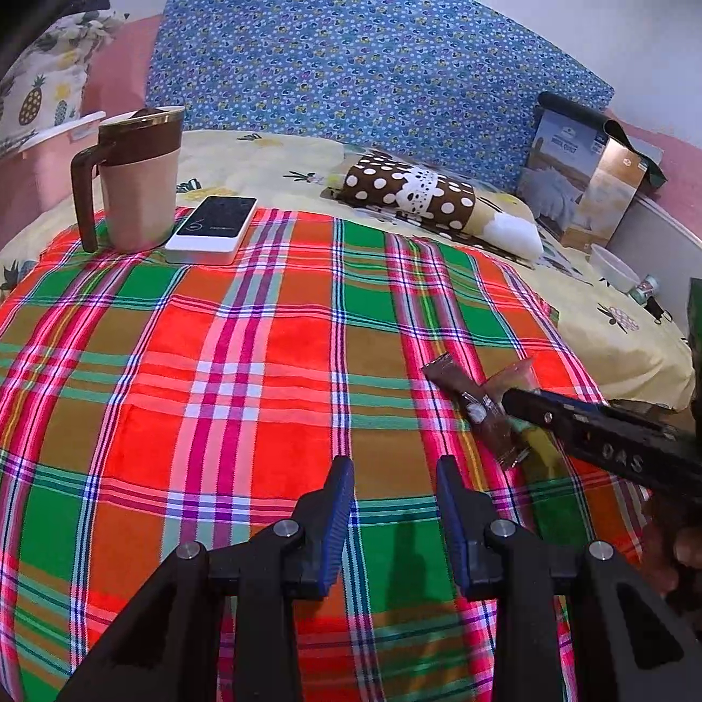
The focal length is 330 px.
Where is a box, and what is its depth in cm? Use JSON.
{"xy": [579, 181], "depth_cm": 90.9}
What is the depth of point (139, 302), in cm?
18.3
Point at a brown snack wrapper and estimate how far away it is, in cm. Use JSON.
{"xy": [483, 413], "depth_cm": 21.4}
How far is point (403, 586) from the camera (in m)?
0.132
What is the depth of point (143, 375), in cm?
15.2
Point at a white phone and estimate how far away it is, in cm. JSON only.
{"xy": [213, 230], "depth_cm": 25.6}
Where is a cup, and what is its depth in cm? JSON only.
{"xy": [144, 191], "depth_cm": 18.7}
